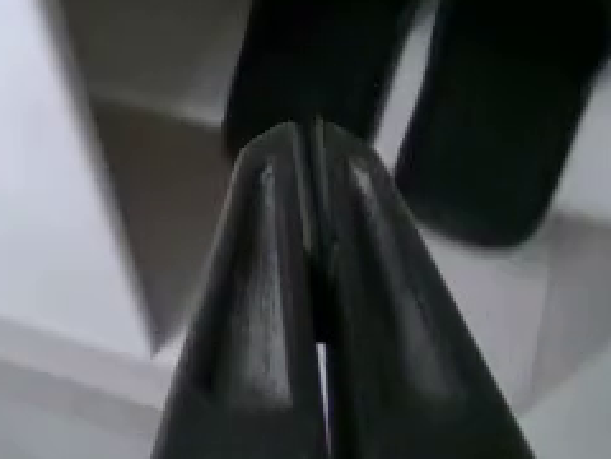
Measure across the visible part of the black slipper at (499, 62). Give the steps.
Physical size ≈ 8.4 cm
Edge pixels: (431, 45), (589, 86)
Size in pixels = √((589 - 431)² + (86 - 45)²) = 163 px
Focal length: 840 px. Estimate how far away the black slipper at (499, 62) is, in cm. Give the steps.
Distance from the camera = focal length × physical size / size in pixels = 840 × 8.4 / 163 = 43.3 cm
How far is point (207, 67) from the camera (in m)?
0.450
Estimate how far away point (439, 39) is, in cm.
45.3
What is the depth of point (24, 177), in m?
0.402
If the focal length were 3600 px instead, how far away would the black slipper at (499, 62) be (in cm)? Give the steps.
Distance from the camera = focal length × physical size / size in pixels = 3600 × 8.4 / 163 = 185.5 cm
